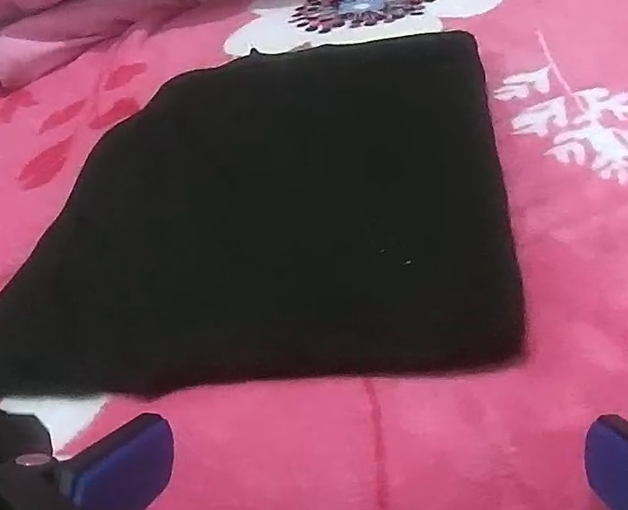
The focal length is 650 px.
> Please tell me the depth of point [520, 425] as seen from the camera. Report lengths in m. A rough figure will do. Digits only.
0.18
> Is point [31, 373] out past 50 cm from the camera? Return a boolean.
False
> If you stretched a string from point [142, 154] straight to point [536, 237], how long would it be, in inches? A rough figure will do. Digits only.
9
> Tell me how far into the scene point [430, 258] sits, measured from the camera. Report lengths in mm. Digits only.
236
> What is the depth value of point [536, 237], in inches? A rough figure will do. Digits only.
10
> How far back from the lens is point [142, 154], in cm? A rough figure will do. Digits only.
36
